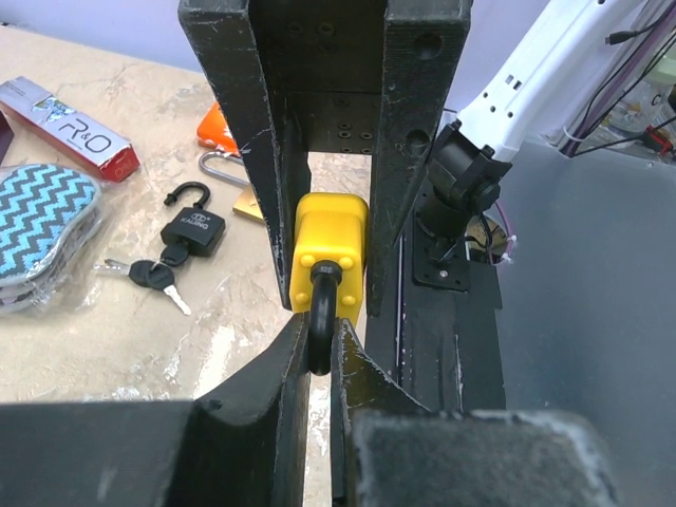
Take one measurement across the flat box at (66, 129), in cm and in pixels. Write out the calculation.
Physical span: about 5.2 cm
Edge pixels: (56, 146), (78, 111)
Span in pixels = sqrt((78 - 56)^2 + (146 - 111)^2) = 41 px
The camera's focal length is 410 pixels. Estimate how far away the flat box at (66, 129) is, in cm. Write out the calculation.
Distance from the camera = focal length * physical span / span in pixels = 410 * 5.2 / 41 = 52.0 cm
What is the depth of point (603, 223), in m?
0.633
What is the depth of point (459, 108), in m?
0.734
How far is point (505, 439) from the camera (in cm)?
3.2
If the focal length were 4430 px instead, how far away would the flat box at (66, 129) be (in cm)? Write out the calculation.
Distance from the camera = focal length * physical span / span in pixels = 4430 * 5.2 / 41 = 561.9 cm
